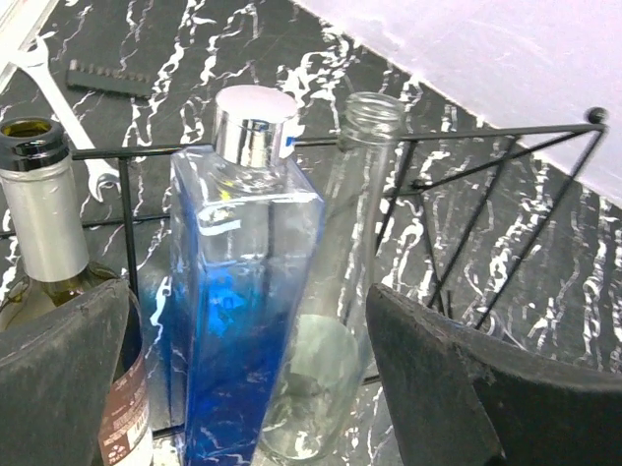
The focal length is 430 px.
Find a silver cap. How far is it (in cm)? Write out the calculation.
Position in the image: (255, 108)
Endpoints: (214, 123), (284, 129)
Span in the image = √((284 - 214)² + (129 - 123)²) = 70 px
Physical span ≈ 2.8 cm
Distance = focal length · physical span / span in the image = 430 · 2.8 / 70 = 17.2 cm
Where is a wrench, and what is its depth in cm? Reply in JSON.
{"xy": [29, 59], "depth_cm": 37.9}
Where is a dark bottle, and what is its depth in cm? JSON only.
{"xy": [31, 157], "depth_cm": 16.3}
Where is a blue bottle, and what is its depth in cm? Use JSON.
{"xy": [246, 210], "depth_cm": 17.9}
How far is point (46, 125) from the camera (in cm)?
18.0
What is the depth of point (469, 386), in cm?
7.9
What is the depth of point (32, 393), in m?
0.086
